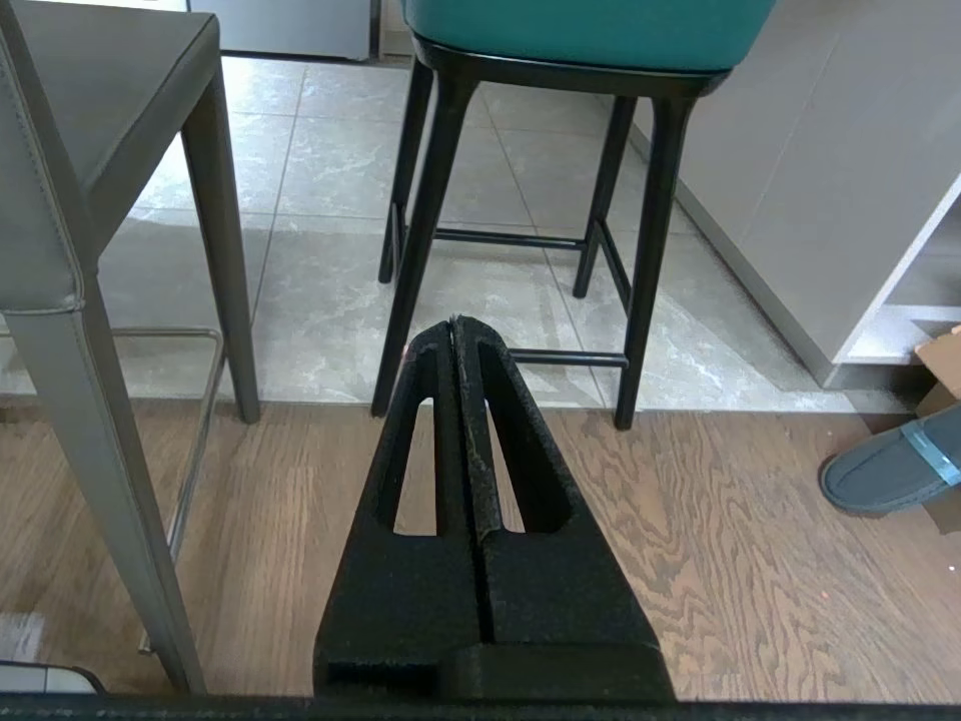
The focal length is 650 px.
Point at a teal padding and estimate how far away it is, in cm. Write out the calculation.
Pixel: (616, 33)
Endpoints: (420, 35), (756, 35)
Apparent size = 756 - 420 = 336 px
Physical size ~ 34.8 cm
Distance = focal length * physical size / apparent size = 650 * 34.8 / 336 = 67.3 cm
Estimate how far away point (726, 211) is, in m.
1.351
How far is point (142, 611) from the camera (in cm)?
55.0
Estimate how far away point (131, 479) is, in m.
0.432
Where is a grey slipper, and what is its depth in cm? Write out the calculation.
Pixel: (923, 457)
Endpoints: (923, 417), (950, 486)
Apparent size = sqrt((950 - 923)**2 + (486 - 417)**2) = 74 px
Physical size ~ 10.1 cm
Distance = focal length * physical size / apparent size = 650 * 10.1 / 74 = 88.7 cm
